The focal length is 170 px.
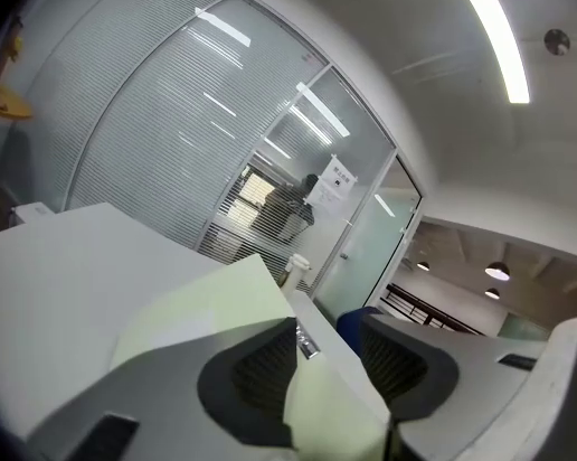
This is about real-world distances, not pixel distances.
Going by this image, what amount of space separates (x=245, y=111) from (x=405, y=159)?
1694mm

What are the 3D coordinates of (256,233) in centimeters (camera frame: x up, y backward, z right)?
(-2.0, -126.7, -23.8)

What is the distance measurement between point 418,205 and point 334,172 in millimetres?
1472

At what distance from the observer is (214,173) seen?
106.2 centimetres

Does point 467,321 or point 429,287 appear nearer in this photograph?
point 467,321

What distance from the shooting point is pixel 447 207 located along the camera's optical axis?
165.9cm

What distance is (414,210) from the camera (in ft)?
6.181

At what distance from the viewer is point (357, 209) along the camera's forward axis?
1.525 metres

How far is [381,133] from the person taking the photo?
138.3 centimetres

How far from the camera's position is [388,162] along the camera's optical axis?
1483mm

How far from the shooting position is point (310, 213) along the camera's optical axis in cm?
136.9

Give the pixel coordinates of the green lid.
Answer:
(213, 304)

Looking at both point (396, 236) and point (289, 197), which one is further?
point (396, 236)

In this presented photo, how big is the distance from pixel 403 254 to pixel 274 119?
213.3 centimetres

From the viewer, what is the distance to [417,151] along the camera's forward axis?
1.588 m

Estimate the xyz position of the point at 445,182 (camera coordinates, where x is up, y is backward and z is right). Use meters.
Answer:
(0.741, -1.783, 2.274)

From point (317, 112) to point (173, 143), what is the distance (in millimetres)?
1027

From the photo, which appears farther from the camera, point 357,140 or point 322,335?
point 357,140
